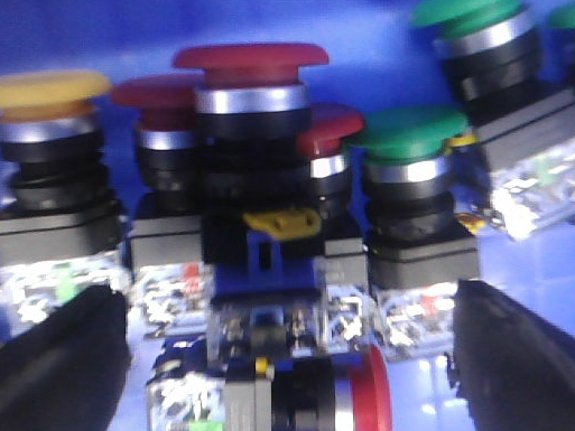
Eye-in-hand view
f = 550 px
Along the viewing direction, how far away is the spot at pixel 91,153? Roughly 15.9 cm.
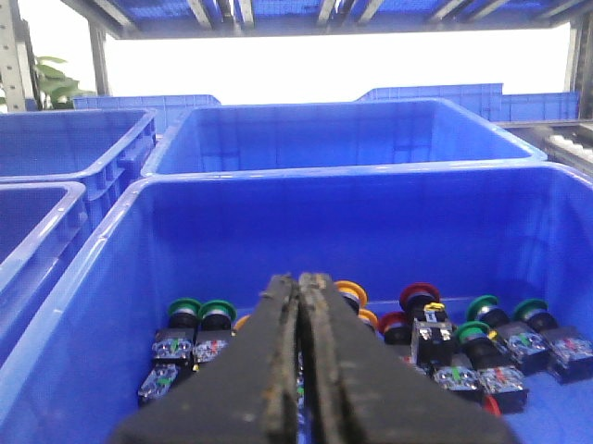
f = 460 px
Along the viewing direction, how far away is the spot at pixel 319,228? Roughly 45.8 cm.
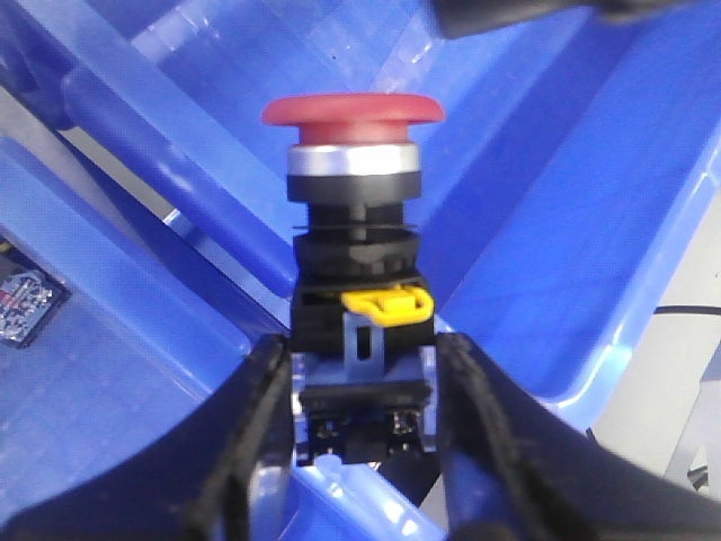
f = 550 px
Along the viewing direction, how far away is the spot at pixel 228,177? Roughly 17.0 cm.
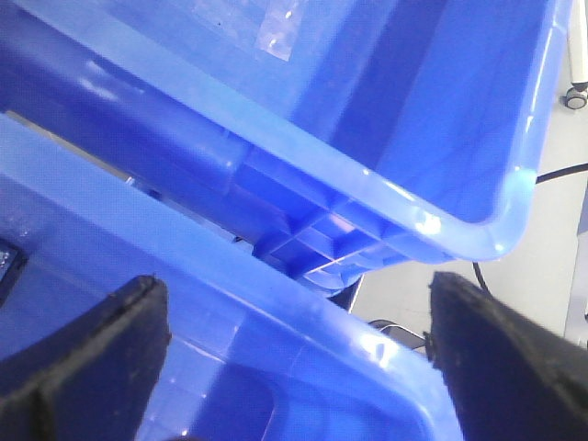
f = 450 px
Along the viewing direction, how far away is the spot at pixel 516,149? Roughly 19.1 cm.
